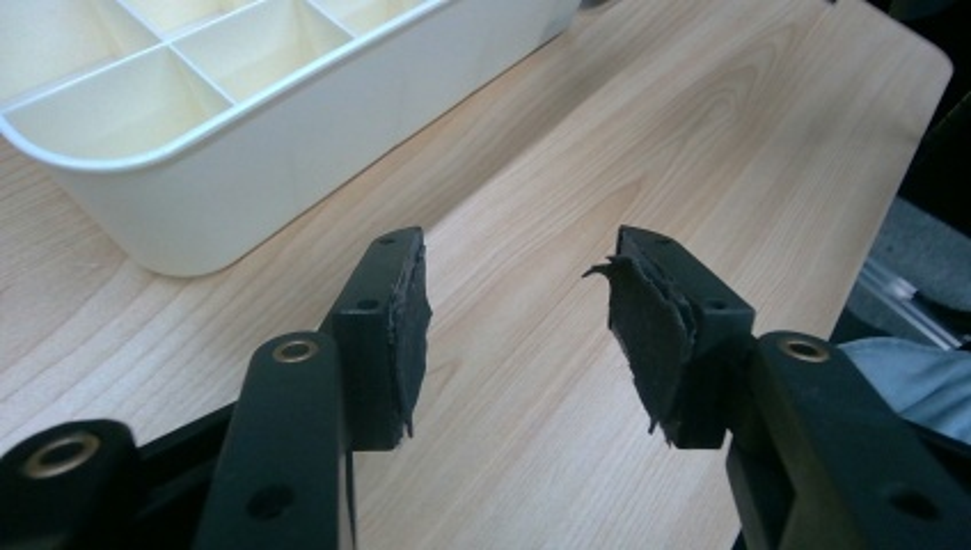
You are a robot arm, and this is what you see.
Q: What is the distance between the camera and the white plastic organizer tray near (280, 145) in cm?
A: 16.3 cm
